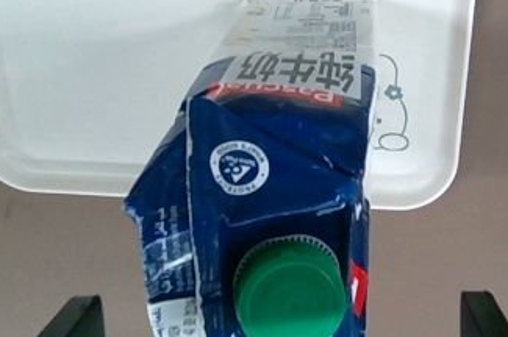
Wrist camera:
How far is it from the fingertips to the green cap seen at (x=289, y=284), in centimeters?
The green cap seen at (x=289, y=284) is located 0.7 cm from the end effector's fingertips.
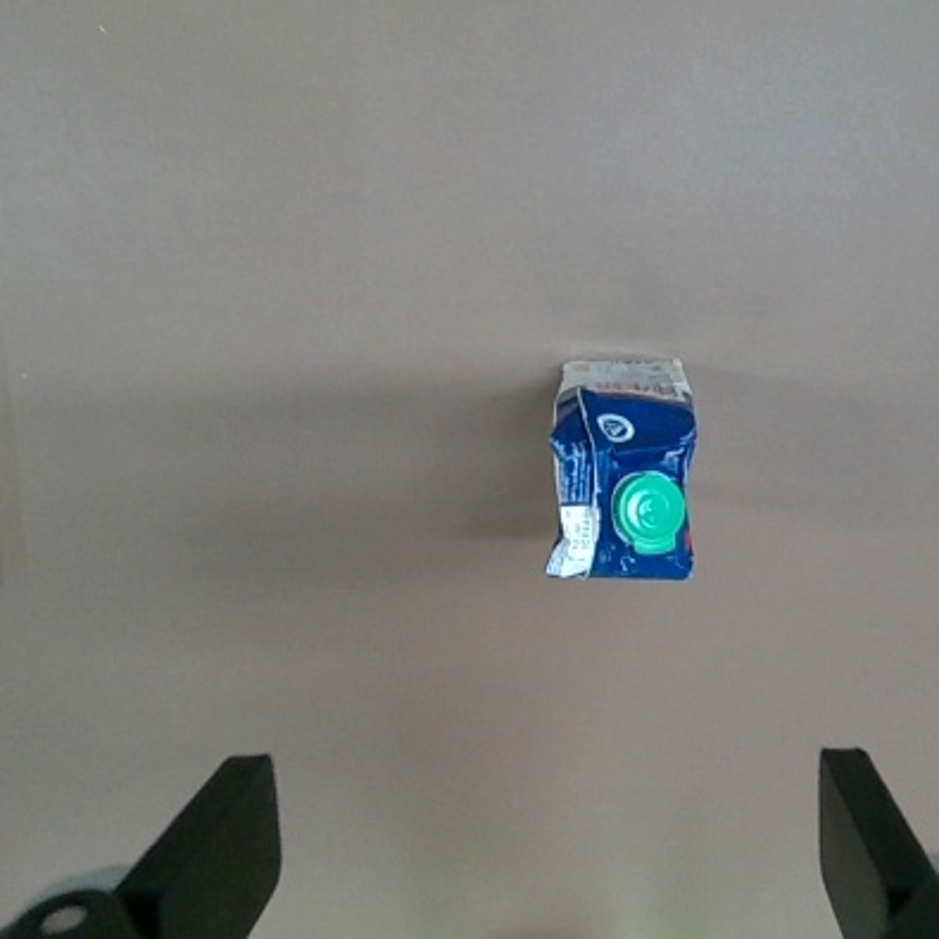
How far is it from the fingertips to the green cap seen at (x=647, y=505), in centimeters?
The green cap seen at (x=647, y=505) is located 24.0 cm from the end effector's fingertips.
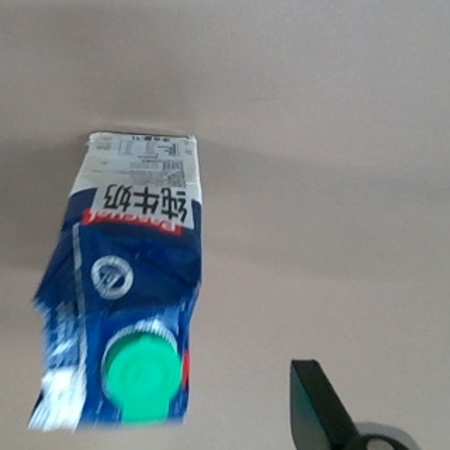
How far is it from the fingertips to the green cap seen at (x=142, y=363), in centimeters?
The green cap seen at (x=142, y=363) is located 5.2 cm from the end effector's fingertips.
